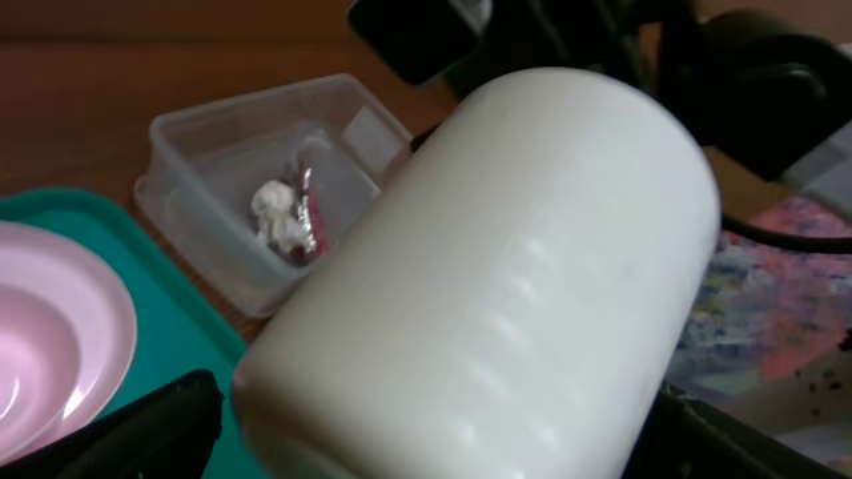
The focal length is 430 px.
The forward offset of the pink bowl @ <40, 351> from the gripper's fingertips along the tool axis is 7 in.
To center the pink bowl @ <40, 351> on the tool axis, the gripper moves 11 in left and 5 in down.
